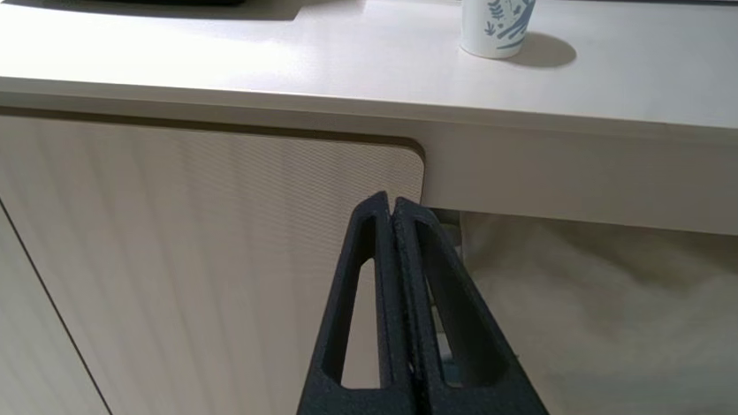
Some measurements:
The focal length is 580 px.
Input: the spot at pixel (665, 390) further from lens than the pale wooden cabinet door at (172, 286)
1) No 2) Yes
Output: 2)
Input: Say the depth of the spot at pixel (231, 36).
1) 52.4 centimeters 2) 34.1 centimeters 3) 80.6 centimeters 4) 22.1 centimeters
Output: 1)
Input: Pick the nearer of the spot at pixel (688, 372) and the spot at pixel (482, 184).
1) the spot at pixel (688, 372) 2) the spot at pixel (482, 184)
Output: 2)
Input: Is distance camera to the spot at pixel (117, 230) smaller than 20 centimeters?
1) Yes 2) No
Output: 2)
